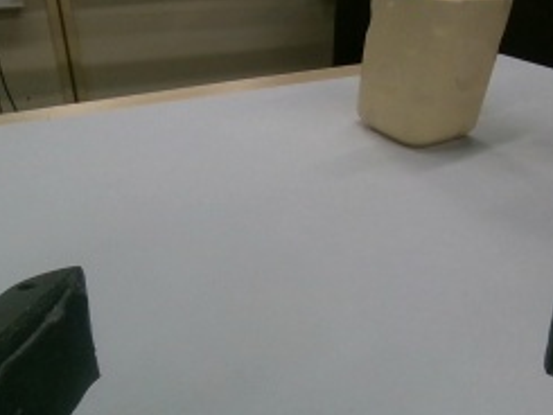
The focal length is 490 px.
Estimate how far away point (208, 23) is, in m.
1.572
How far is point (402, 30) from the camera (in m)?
0.352
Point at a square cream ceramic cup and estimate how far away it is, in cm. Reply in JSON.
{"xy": [434, 34], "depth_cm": 33.8}
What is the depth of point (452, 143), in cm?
40.5
